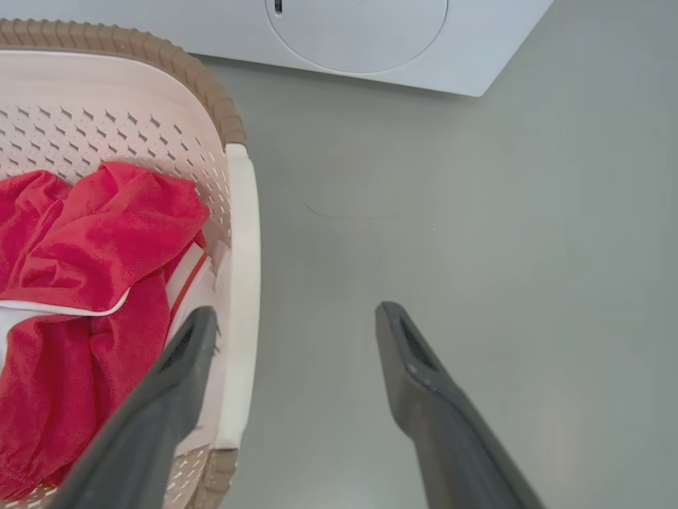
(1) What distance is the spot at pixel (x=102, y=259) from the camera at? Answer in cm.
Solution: ~19.4 cm.
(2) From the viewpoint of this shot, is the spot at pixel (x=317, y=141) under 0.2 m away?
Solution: No.
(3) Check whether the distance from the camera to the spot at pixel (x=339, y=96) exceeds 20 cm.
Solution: Yes.
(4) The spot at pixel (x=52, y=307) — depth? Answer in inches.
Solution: ~6.9 in.
